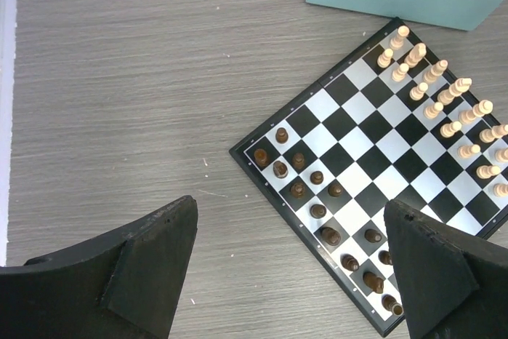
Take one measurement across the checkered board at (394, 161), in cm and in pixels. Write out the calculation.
True span: about 27.9 cm
Edge pixels: (306, 245), (467, 92)
Apparent span = sqrt((467 - 306)^2 + (245 - 92)^2) = 222 px
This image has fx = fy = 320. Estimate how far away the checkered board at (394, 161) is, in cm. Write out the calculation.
Distance from the camera = focal length * true span / apparent span = 320 * 27.9 / 222 = 40.2 cm
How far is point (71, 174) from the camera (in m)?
0.387
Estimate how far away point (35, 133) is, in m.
0.394
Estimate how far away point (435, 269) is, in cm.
9.5
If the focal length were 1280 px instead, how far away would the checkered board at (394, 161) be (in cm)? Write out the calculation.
Distance from the camera = focal length * true span / apparent span = 1280 * 27.9 / 222 = 160.9 cm
